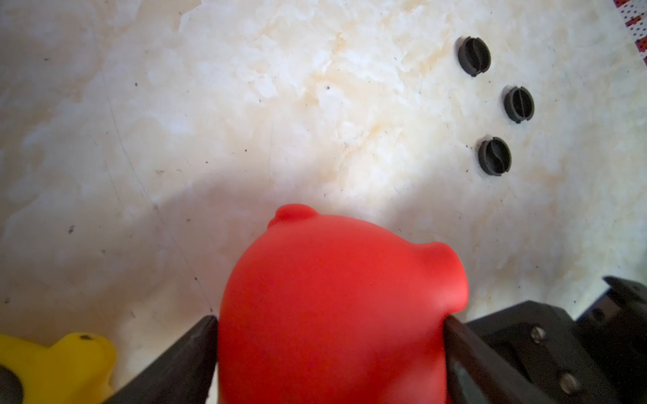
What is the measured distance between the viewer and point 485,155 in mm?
216

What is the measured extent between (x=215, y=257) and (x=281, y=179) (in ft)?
0.214

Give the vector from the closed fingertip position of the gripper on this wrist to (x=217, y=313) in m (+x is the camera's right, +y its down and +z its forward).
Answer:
(-0.070, 0.018, 0.050)

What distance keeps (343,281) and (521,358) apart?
126 mm

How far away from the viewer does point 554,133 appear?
0.259 metres

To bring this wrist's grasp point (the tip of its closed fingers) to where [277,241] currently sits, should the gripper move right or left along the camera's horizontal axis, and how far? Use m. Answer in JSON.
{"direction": "left", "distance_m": 0.019}

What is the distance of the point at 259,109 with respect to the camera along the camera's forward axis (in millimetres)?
165

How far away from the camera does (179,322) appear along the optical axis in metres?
0.139

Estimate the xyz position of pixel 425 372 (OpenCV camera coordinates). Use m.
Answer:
(0.032, 0.053, 0.074)

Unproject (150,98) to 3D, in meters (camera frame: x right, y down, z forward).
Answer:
(-0.113, -0.061, 0.145)

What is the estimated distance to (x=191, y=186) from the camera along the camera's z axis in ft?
0.483

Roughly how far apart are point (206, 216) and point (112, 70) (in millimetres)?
101

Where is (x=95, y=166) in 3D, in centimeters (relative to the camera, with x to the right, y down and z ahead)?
(-13.6, -1.8, 13.3)

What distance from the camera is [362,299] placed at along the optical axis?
0.075 meters

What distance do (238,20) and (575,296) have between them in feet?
1.326

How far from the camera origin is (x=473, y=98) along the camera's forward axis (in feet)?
0.745

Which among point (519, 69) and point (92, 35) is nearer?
point (92, 35)

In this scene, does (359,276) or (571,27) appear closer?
(359,276)

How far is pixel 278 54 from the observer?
0.173m

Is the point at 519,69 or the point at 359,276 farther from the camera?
the point at 519,69

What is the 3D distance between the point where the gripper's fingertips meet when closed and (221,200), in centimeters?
10.3

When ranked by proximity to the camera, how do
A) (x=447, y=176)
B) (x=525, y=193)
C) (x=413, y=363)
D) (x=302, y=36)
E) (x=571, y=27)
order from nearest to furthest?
(x=413, y=363) → (x=302, y=36) → (x=447, y=176) → (x=525, y=193) → (x=571, y=27)

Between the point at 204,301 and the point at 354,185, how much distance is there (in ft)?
0.419

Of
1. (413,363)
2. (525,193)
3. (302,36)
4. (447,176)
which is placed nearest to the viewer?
(413,363)

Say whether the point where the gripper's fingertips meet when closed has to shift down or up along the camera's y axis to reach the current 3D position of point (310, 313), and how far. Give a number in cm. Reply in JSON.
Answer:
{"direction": "up", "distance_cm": 1.7}

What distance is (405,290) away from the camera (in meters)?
0.079

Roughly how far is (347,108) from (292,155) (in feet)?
0.197
